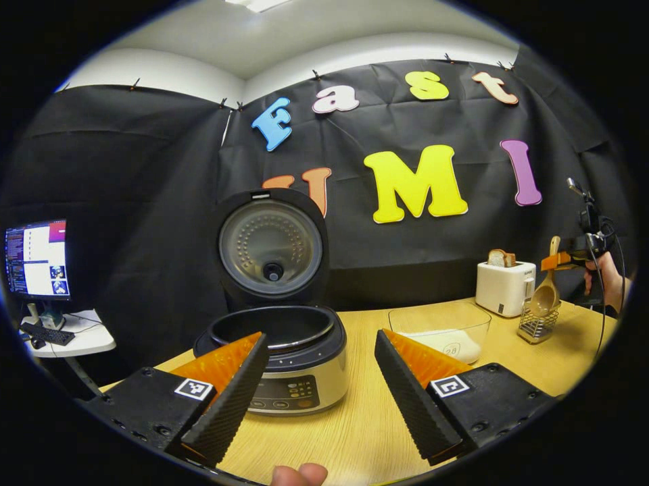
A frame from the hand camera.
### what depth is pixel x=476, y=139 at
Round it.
Around 52 cm.

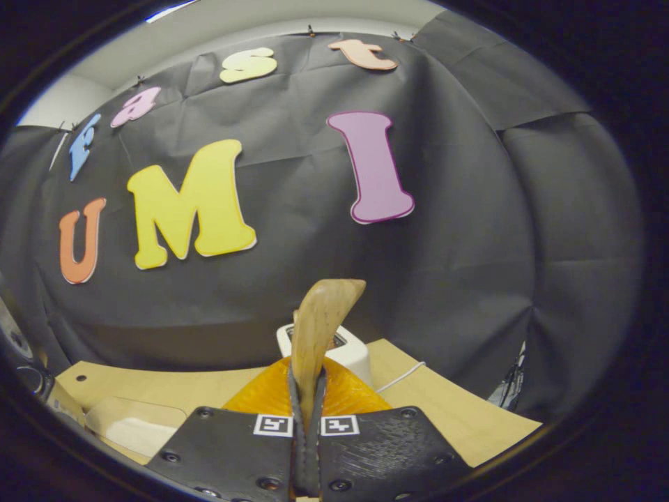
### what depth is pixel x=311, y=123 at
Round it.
Around 48 cm.

